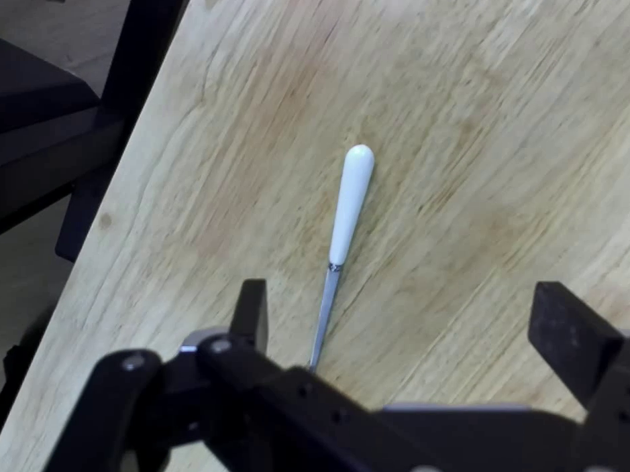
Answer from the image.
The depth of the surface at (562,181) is 24cm.
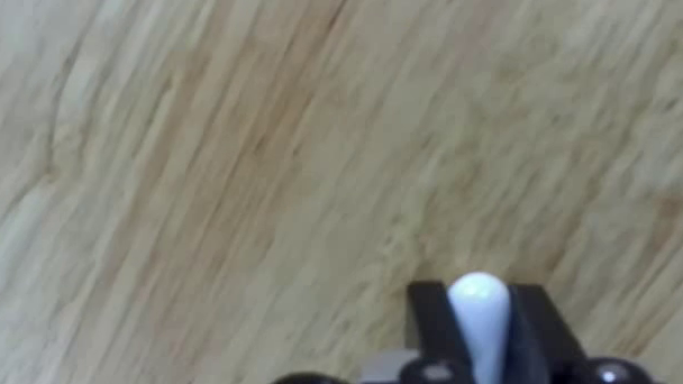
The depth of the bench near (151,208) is 17cm.
